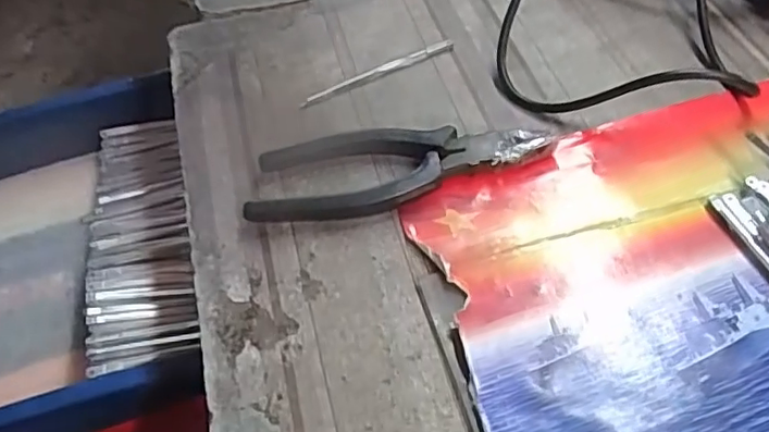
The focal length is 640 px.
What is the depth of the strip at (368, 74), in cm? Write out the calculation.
Edge pixels: (302, 102), (453, 42)
True size across the line of sight ≈ 10.6 cm
Apparent size = √((453 - 302)² + (102 - 42)²) = 162 px
Distance from the camera = focal length × true size / apparent size = 640 × 10.6 / 162 = 41.9 cm
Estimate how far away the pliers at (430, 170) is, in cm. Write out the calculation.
Edge pixels: (264, 172), (539, 133)
True size across the line of sight ≈ 15.3 cm
Apparent size = √((539 - 264)² + (172 - 133)²) = 278 px
Distance from the camera = focal length × true size / apparent size = 640 × 15.3 / 278 = 35.2 cm
